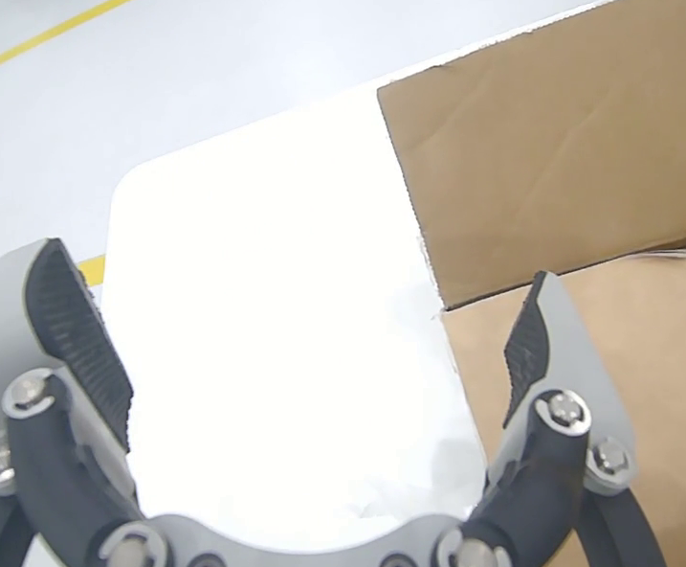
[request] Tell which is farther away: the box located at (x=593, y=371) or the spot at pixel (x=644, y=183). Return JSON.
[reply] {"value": "spot at pixel (x=644, y=183)"}
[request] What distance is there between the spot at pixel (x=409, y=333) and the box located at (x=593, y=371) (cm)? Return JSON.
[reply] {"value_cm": 31.0}
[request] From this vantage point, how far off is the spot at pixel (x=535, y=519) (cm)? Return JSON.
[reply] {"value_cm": 7.1}
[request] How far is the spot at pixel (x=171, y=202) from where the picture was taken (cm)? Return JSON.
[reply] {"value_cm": 54.5}
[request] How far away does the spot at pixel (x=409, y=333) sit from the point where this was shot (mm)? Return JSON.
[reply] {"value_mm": 409}
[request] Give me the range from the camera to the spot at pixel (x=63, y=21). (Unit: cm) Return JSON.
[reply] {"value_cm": 202.8}
